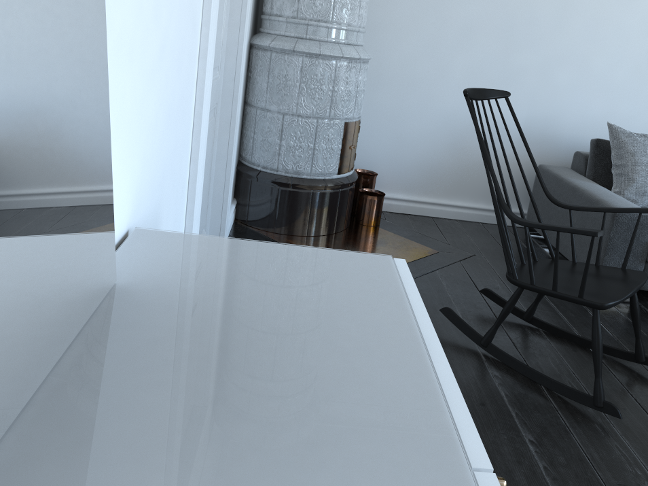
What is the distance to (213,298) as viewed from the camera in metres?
10.0

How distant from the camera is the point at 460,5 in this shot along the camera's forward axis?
3.64 meters

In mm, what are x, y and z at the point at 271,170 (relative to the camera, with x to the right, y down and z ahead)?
(-294, -406, 3323)

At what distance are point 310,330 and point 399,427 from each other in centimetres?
199

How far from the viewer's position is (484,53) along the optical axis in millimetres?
3755

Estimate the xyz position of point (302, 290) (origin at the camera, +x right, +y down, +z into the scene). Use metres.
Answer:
(-0.35, 0.77, 10.09)

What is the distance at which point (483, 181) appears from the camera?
4.06m

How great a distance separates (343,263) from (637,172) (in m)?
6.93

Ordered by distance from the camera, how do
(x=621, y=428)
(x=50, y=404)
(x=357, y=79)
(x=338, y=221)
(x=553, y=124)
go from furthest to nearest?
1. (x=50, y=404)
2. (x=553, y=124)
3. (x=338, y=221)
4. (x=357, y=79)
5. (x=621, y=428)

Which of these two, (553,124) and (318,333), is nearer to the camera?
(553,124)

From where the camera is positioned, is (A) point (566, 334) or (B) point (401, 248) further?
(B) point (401, 248)

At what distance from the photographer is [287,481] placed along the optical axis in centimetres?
905

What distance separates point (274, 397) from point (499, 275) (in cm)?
690

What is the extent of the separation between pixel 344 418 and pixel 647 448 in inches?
302

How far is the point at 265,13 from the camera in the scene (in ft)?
10.6

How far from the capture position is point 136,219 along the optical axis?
1250mm

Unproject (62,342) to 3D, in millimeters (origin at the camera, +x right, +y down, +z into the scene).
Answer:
(-321, 121, 759)

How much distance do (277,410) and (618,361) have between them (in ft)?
24.6

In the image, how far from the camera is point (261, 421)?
30.9ft

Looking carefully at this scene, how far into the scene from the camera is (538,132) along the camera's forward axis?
396 centimetres

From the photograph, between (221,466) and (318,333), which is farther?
(318,333)

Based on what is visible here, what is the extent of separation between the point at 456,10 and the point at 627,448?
2.70m

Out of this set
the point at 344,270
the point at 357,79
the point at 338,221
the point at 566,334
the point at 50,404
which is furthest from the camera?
the point at 344,270
